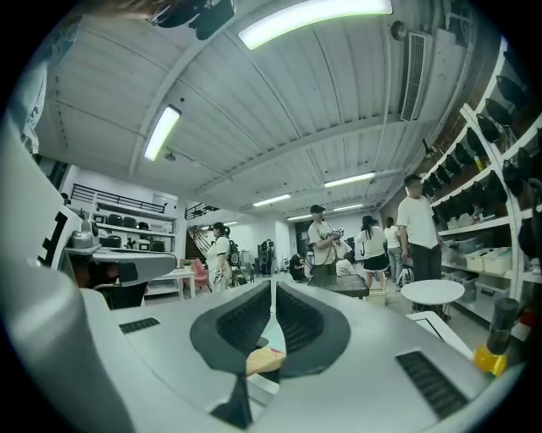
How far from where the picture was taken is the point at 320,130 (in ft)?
6.621

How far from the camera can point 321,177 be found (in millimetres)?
3671

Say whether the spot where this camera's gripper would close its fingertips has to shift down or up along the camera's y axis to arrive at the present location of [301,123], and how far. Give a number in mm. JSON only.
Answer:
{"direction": "up", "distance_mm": 1670}

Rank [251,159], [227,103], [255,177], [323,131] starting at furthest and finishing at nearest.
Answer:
[255,177], [251,159], [323,131], [227,103]

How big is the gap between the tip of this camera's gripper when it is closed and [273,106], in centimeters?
226.0

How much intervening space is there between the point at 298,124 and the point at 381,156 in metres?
2.474

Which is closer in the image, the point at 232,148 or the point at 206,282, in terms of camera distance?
the point at 232,148

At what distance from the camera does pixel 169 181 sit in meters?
3.173

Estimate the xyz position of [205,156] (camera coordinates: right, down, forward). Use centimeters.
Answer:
(-150.7, -135.7, 251.1)

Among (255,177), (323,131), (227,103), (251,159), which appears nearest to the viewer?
(227,103)

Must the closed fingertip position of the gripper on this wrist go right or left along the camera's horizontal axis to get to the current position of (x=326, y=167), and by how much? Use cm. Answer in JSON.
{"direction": "right", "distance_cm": 145.6}

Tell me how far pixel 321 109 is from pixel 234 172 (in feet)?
7.668

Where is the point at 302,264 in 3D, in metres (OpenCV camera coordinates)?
(0.997, 1.563, 4.046)

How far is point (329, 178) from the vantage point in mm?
3706

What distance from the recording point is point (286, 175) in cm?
356.1

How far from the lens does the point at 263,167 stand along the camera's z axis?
10.343 feet

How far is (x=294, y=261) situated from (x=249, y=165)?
10.670 ft

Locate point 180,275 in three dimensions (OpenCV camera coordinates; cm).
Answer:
(-139.0, 87.8, 159.2)

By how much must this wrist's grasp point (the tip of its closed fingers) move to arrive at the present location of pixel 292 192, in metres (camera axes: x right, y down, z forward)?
(0.753, -0.992, 4.604)

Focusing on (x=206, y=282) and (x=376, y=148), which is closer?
(x=376, y=148)

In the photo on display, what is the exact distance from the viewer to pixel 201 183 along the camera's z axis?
3.610m

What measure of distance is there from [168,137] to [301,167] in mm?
3063

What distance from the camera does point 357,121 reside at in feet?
5.437

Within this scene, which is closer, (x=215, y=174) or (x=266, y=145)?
(x=266, y=145)

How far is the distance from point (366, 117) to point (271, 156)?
6.419 feet

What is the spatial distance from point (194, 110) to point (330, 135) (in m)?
2.262

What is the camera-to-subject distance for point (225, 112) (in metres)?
1.578
